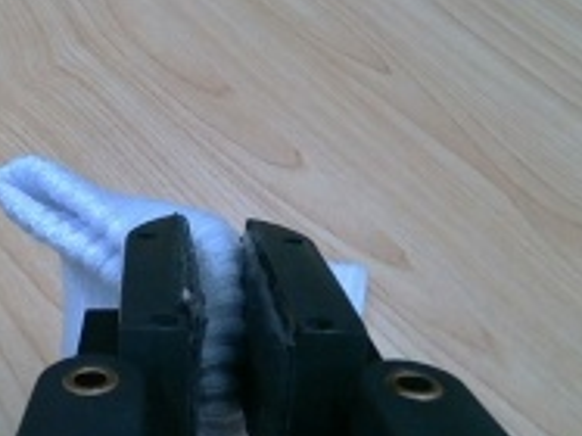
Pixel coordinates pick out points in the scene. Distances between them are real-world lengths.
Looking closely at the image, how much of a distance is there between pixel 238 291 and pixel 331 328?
36mm

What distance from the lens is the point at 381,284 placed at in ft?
0.716

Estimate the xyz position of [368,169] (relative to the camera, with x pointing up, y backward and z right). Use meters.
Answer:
(0.017, -0.247, 0.026)

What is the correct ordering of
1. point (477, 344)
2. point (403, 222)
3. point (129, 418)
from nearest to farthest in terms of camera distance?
point (129, 418) < point (477, 344) < point (403, 222)

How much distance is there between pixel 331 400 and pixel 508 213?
18.2cm

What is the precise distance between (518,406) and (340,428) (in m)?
0.137

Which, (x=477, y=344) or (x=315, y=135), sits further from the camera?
(x=315, y=135)

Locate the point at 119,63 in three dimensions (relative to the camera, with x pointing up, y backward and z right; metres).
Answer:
(0.060, -0.257, -0.066)

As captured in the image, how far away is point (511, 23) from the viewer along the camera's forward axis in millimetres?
316

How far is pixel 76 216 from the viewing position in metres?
0.129

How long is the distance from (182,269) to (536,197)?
192 mm

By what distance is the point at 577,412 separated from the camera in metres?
0.205

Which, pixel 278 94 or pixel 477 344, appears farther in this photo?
pixel 278 94

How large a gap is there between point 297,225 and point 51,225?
0.111 m

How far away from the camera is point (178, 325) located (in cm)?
7.7

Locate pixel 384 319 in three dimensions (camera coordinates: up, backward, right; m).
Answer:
(-0.031, -0.210, 0.027)

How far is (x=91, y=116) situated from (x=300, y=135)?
0.076m

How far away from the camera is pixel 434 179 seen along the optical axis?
25.1cm

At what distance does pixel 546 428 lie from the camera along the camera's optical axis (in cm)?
20.0

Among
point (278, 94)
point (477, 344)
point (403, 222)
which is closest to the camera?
point (477, 344)

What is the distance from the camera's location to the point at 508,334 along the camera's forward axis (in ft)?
0.710

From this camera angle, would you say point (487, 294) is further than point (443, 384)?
Yes

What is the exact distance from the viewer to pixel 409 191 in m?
0.244
